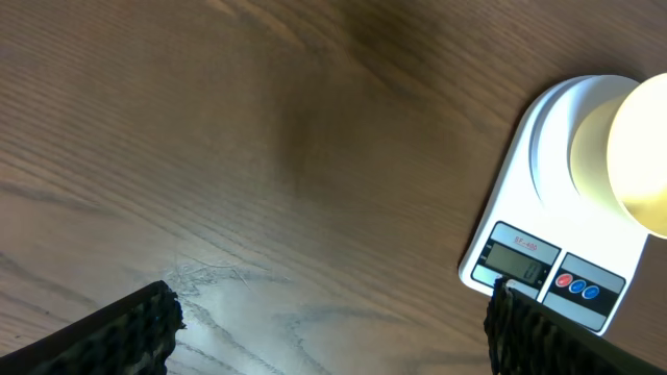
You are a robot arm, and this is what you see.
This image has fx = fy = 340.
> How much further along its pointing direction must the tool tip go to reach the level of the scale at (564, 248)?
169 millimeters
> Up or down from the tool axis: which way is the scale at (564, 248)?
down
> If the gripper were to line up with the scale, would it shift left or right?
right
